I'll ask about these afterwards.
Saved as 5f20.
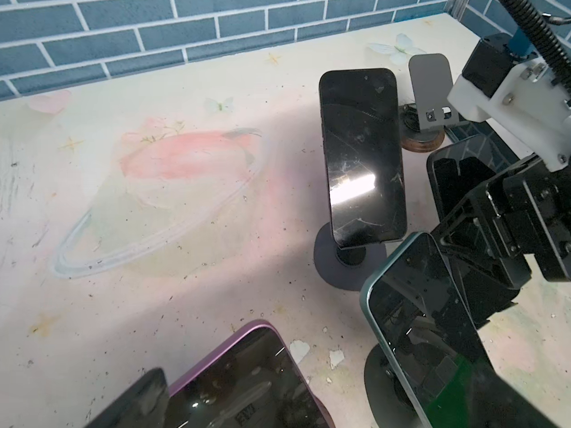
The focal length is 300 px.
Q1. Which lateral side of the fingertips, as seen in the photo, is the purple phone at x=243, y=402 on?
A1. left

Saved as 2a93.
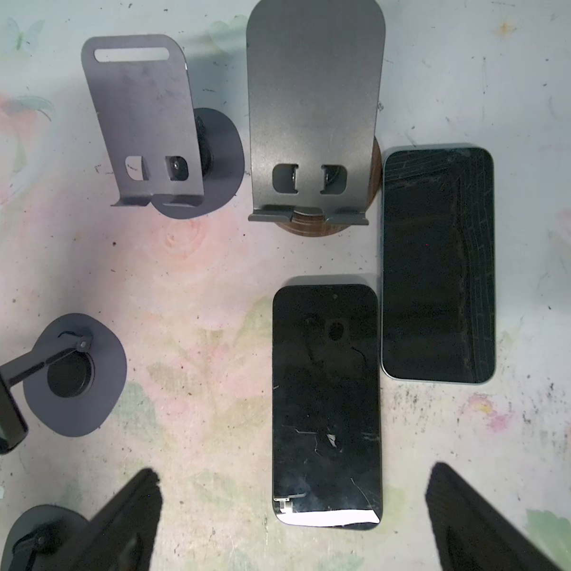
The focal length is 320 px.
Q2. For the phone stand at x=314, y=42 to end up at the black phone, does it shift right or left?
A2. right

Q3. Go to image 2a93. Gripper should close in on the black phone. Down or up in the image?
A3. up

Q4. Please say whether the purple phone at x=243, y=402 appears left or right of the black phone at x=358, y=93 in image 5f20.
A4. left

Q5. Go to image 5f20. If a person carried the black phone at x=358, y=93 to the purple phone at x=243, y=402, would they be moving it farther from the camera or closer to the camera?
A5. closer

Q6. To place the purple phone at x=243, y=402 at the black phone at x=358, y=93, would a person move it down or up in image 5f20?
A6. up

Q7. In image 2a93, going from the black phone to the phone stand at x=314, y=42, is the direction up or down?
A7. up

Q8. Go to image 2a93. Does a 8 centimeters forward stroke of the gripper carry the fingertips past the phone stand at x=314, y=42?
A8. No.

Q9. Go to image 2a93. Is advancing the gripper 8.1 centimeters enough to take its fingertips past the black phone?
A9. No.

